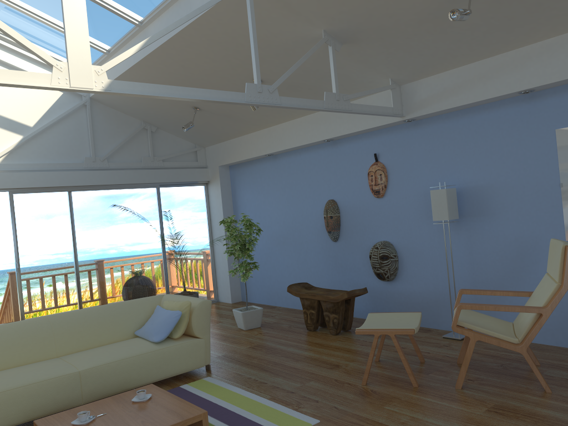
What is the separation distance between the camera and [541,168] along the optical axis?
423cm

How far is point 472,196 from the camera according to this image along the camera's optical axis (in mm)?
4744

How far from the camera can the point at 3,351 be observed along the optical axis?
3.96m

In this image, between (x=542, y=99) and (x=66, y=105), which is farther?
(x=66, y=105)

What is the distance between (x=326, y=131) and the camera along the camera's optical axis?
5.91 m

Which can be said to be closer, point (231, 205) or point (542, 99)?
point (542, 99)

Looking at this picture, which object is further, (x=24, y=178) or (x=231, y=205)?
(x=231, y=205)

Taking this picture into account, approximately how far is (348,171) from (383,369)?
2615 mm

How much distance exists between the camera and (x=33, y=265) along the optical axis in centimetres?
640

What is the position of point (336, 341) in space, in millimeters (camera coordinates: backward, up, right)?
(-5056, -1320, 545)

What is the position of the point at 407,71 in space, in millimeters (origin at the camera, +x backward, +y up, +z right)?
(-4770, 1369, 1197)

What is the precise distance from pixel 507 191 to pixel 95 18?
4721 mm

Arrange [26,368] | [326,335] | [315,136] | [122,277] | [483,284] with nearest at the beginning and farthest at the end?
[26,368]
[483,284]
[326,335]
[315,136]
[122,277]

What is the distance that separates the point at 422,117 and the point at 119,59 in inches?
121

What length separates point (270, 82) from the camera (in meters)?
5.51

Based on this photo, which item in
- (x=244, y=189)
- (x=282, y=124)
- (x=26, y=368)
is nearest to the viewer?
(x=26, y=368)

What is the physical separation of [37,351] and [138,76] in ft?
11.2

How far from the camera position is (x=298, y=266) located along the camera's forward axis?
269 inches

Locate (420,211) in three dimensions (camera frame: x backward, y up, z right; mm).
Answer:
(-5214, 21, 1443)

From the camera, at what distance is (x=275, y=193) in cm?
708

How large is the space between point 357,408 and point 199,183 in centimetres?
539

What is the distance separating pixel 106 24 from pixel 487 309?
195 inches

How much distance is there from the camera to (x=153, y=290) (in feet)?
24.3
